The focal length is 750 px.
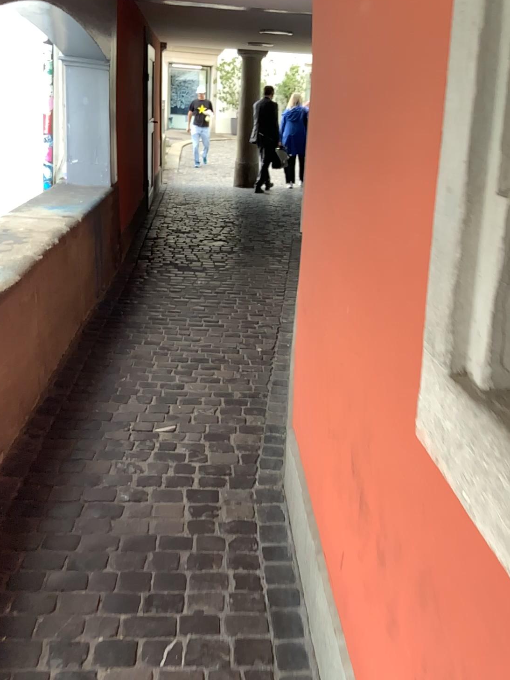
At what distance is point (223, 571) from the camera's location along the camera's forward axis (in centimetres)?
212

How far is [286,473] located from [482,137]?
1.80 m

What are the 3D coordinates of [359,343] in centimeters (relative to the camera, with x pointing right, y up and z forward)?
(22, -1, 155)

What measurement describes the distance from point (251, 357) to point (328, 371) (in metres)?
2.03

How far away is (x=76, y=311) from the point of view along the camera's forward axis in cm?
400

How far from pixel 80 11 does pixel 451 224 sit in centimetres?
346

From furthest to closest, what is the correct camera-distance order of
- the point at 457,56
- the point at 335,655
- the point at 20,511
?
the point at 20,511 > the point at 335,655 > the point at 457,56

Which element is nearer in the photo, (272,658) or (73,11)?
(272,658)

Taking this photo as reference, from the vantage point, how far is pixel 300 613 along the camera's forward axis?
1.97 m

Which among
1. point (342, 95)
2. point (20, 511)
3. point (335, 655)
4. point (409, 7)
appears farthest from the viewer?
point (20, 511)

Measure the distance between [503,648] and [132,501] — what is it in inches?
69.9

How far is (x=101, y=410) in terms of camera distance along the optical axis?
10.2 feet

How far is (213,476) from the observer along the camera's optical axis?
2.63 m

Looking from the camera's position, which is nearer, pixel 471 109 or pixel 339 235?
pixel 471 109

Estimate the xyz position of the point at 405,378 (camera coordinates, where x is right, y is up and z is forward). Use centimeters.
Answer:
(25, -6, 123)

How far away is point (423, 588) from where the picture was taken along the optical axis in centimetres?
108

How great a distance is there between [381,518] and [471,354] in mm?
466

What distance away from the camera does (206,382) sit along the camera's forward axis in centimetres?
350

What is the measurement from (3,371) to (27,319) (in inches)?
16.4

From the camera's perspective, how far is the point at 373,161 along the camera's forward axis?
148cm

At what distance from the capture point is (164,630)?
188 centimetres

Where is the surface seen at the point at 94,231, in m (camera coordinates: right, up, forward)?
(-0.97, 0.66, 4.54)
